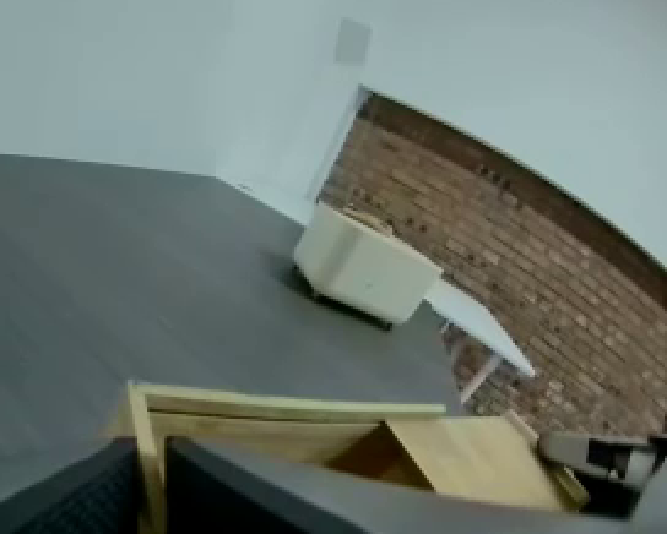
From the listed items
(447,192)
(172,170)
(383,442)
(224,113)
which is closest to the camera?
(383,442)

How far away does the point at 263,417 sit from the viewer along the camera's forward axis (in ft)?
0.484

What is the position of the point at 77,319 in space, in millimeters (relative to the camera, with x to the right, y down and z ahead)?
(-183, 41, 227)

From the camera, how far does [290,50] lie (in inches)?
49.10

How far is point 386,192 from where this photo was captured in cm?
205.2

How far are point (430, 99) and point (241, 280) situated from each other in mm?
1655

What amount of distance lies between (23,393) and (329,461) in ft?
0.561

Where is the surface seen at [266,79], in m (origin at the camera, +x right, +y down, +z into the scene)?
(-0.183, -0.630, 1.188)

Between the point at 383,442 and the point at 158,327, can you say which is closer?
the point at 383,442

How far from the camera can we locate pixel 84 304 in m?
0.247

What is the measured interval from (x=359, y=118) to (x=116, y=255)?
6.129 feet

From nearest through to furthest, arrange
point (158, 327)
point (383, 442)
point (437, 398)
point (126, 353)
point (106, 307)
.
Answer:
point (383, 442) → point (126, 353) → point (106, 307) → point (158, 327) → point (437, 398)

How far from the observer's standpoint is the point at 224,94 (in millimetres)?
990

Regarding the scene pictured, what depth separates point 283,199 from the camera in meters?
1.489

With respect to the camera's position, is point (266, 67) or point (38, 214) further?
point (266, 67)

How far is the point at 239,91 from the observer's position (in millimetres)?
1061

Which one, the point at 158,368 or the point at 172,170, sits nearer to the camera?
the point at 158,368

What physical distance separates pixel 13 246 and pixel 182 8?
2.226 ft

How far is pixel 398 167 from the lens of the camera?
202.2 cm

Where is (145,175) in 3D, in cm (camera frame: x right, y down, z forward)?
(-40.2, -21.5, 74.7)

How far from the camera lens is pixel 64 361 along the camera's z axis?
0.612 ft

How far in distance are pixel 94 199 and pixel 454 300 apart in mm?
1343

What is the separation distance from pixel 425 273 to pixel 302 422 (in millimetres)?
499
